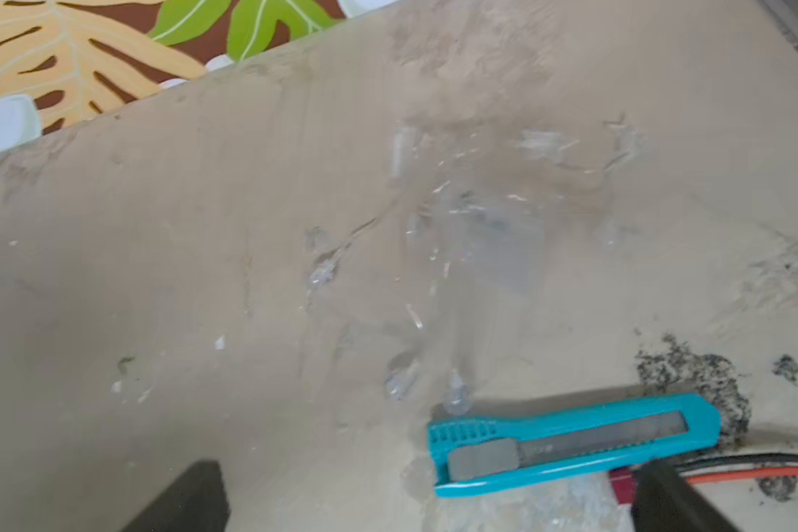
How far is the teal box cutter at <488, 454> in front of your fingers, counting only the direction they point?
10.4 centimetres or so.
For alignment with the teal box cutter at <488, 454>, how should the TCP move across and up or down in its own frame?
Go 3.0 centimetres to the right and 12.2 centimetres down.
